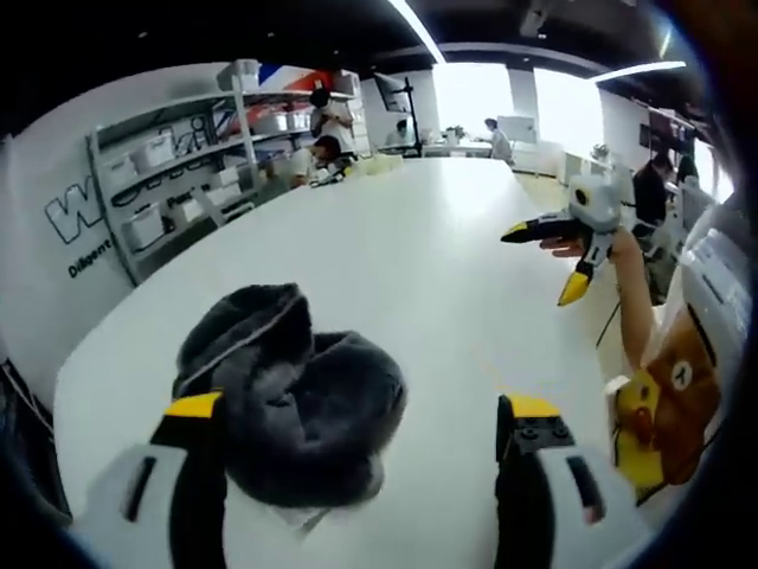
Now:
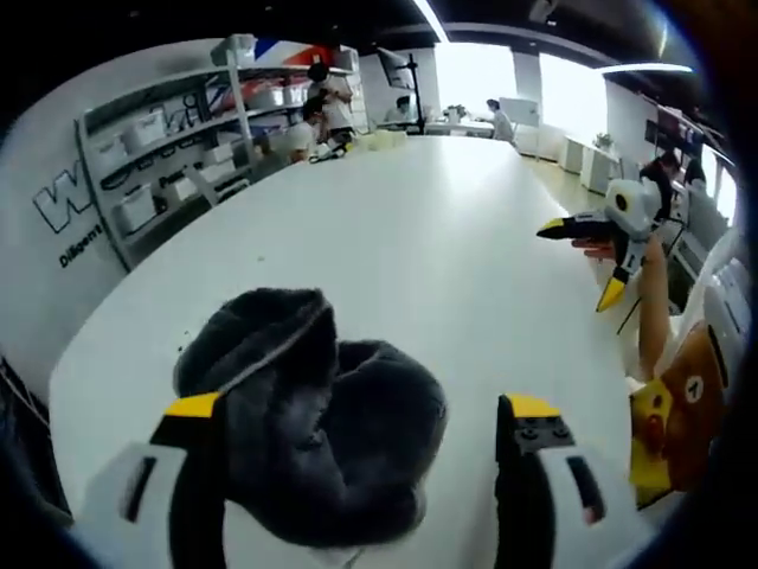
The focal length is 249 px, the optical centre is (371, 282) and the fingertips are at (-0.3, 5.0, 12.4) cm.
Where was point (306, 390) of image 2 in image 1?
[282, 364]
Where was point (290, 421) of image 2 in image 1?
[266, 383]
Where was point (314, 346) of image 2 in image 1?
[291, 330]
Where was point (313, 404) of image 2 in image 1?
[287, 374]
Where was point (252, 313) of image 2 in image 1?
[246, 305]
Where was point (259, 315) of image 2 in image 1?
[251, 307]
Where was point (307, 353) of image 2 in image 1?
[285, 335]
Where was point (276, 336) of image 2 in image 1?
[261, 320]
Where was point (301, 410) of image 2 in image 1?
[276, 377]
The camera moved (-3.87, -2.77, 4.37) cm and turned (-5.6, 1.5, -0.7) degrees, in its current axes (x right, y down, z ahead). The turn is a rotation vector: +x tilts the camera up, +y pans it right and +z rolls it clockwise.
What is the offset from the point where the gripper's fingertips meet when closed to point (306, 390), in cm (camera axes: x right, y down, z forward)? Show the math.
In image 1: (282, 364)
Lens distortion: small
Corrected for the turn = (282, 364) rotated by (5.6, -1.5, 0.7) degrees = (276, 337)
Shift in y = 337 − 390 = -53 px
Pixels from centre = 337 − 282 = 55 px
Depth = (focal length × move down − pixels from centre × move ahead) ÷ shift = (249 × (-2.77) − 55 × 4.37) ÷ (-53) = (-689.73 − 240.35) ÷ (-53) = -930.08 ÷ (-53) = 17.5 cm
Right of the camera ≈ -5.1 cm
Down from the camera ≈ 8.4 cm
From the fingertips = (right, down, depth) − fingertips = (-5.1, 8.4, 17.5) − (-0.3, 5.0, 12.4) = (-4.8, 3.4, 5.1) cm
Between the fingers? no
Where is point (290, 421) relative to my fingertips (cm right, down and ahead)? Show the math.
In image 1: (266, 383)
Lens distortion: too large to triangulate
Depth ≈ 14.1 cm
Right of the camera ≈ -5.4 cm
Down from the camera ≈ 9.3 cm
From the fingertips = (right, down, depth) − fingertips = (-5.4, 9.3, 14.1) − (-0.3, 5.0, 12.4) = (-5.1, 4.3, 1.7) cm
Between the fingers? no
